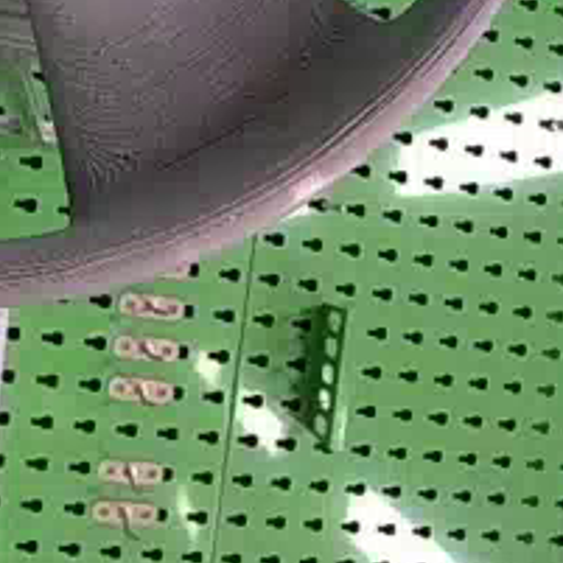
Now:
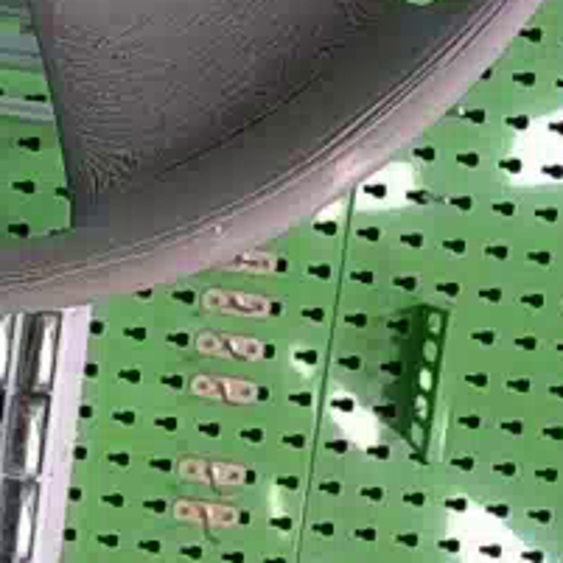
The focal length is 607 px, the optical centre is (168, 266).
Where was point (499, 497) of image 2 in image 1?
[393, 479]
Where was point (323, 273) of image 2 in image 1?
[233, 276]
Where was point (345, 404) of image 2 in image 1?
[255, 401]
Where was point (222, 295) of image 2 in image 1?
[138, 299]
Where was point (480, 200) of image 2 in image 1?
[372, 208]
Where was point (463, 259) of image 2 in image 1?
[358, 262]
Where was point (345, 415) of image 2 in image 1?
[256, 411]
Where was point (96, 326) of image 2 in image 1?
[14, 332]
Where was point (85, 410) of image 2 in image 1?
[3, 417]
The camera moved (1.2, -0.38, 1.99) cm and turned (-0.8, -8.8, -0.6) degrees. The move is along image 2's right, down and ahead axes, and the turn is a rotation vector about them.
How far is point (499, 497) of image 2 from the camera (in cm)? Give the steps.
Same point in image 1: (393, 479)
Lens distortion: small
With the camera's turn undone = (393, 479) rotated by (0.8, 8.8, 0.6) degrees = (502, 488)
Parallax in y = 488 − 497 = -9 px, too small to triangulate
Estimated depth ≈ 70.2 cm
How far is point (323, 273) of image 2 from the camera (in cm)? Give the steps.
Same point in image 1: (233, 276)
Lens distortion: small
With the camera's turn undone = (233, 276) rotated by (0.8, 8.8, 0.6) degrees = (330, 269)
Parallax in x = 330 − 323 = 7 px, too small to triangulate
Estimated depth ≈ 69.8 cm
